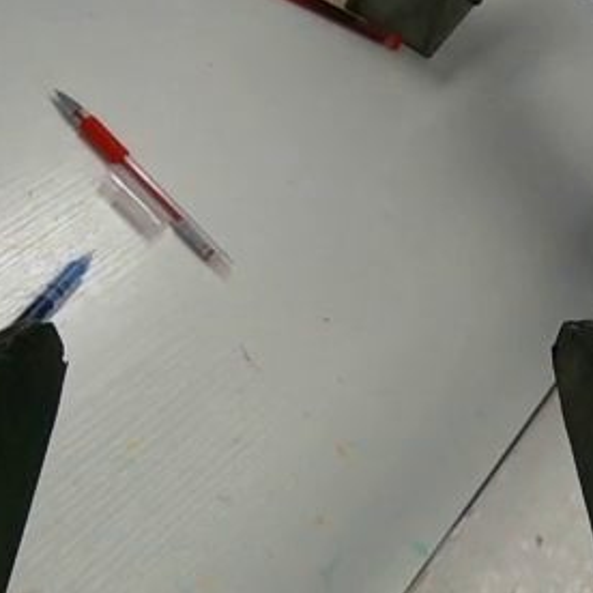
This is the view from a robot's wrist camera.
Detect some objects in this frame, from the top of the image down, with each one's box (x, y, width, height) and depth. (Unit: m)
- red pen: [54, 90, 178, 185]; 0.449 m
- clear plastic cap: [99, 163, 69, 80]; 0.447 m
- blue pen: [13, 254, 79, 70]; 0.398 m

